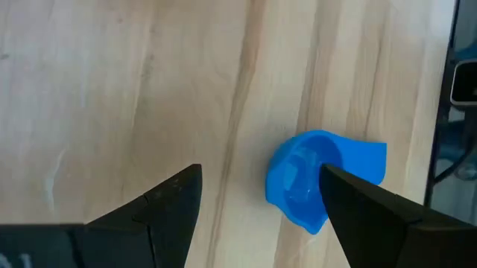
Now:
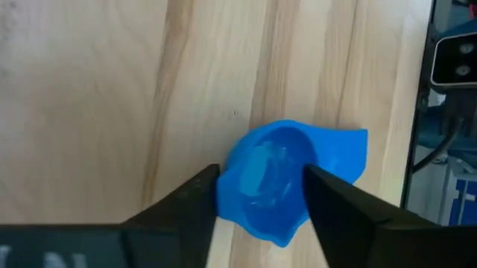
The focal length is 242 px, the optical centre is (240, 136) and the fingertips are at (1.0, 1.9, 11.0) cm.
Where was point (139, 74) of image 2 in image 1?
[221, 100]
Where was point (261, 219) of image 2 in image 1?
[298, 209]
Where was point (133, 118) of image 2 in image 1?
[215, 133]
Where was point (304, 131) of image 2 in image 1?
[333, 140]
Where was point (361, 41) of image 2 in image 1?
[386, 67]
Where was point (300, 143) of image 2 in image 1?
[330, 149]
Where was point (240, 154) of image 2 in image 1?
[283, 156]
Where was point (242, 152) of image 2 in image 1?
[284, 155]
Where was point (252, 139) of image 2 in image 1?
[292, 144]
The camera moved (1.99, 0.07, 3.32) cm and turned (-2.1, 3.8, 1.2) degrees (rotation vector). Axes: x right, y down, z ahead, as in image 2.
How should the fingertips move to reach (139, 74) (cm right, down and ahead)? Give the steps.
Same point in image 1: (221, 100)
Lens distortion: small
Without the rotation = (221, 100) rotated by (2.1, -3.8, -1.2) degrees = (204, 91)
Shift in x = 204 - 139 = 65 px
Pixels from centre = 204 - 240 = -36 px
Depth = (focal length * move right - pixels from centre * move ahead) / shift = (242 * 1.99 - (-36) * 3.32) / 65 = (481.58 - (-119.52)) / 65 = 601.1 / 65 = 9.2 cm
Right of the camera = (x - centre x) * depth / focal length = (139 - 240) * 9.2 / 242 = -3.8 cm
Down from the camera = (y - centre y) * depth / focal length = (74 - 136) * 9.2 / 242 = -2.4 cm
From the fingertips = (right, down, depth) - fingertips = (-3.8, -2.4, 9.2) - (1.0, 1.9, 11.0) = (-4.8, -4.3, -1.8) cm
Is that point where the fingertips would close? no
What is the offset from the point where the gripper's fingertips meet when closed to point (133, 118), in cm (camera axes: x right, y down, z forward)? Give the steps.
Same point in image 1: (215, 133)
Lens distortion: small
Without the rotation = (215, 133) rotated by (2.1, -3.8, -1.2) degrees = (198, 125)
Shift in x = 198 - 133 = 65 px
Pixels from centre = 198 - 240 = -42 px
Depth = (focal length * move right - pixels from centre * move ahead) / shift = (242 * 1.99 - (-42) * 3.32) / 65 = (481.58 - (-139.44)) / 65 = 621.02 / 65 = 9.6 cm
Right of the camera = (x - centre x) * depth / focal length = (133 - 240) * 9.6 / 242 = -4.2 cm
Down from the camera = (y - centre y) * depth / focal length = (118 - 136) * 9.6 / 242 = -0.7 cm
From the fingertips = (right, down, depth) - fingertips = (-4.2, -0.7, 9.6) - (1.0, 1.9, 11.0) = (-5.2, -2.6, -1.4) cm
Is that point where the fingertips would close? no
